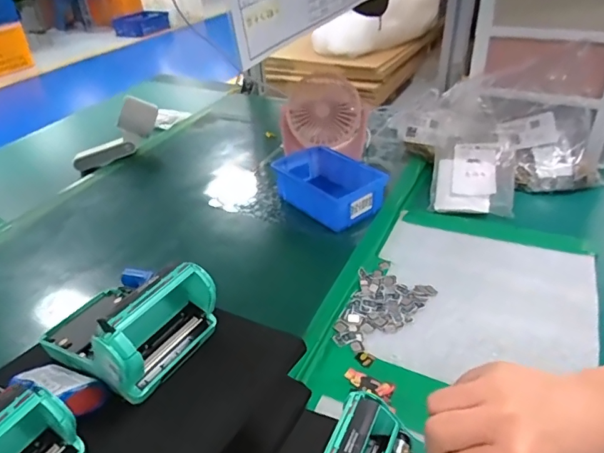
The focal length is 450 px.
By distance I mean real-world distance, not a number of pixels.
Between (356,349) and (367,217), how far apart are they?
21.5 centimetres

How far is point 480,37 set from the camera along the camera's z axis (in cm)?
72.3

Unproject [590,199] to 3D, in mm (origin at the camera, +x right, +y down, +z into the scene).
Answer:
(423, -40, 665)

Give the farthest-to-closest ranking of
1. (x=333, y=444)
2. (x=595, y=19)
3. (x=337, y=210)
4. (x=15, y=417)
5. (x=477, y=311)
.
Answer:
1. (x=595, y=19)
2. (x=337, y=210)
3. (x=477, y=311)
4. (x=333, y=444)
5. (x=15, y=417)

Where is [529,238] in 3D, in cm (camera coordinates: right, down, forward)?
(29.2, 1.5, 58.4)

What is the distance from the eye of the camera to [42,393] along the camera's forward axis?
22.9 centimetres

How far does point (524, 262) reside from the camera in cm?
53.7

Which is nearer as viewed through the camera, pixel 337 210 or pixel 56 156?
pixel 337 210

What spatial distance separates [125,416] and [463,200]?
51.1cm

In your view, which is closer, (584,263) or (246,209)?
(584,263)

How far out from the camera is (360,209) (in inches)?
23.38

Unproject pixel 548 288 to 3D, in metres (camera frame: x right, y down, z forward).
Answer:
(0.271, 0.069, 0.500)

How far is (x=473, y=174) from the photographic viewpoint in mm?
667

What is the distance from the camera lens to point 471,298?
49.8cm

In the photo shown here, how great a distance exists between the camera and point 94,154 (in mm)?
771

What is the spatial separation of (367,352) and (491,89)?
0.500 meters

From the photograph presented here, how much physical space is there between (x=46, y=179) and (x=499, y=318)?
263.7cm

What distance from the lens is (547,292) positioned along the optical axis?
496 mm

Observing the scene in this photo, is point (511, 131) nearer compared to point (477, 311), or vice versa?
point (477, 311)

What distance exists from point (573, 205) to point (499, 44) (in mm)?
272

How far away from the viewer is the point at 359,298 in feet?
1.631

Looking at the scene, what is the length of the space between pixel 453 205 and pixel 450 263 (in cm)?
12.4

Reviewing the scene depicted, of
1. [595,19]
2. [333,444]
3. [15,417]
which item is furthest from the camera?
[595,19]
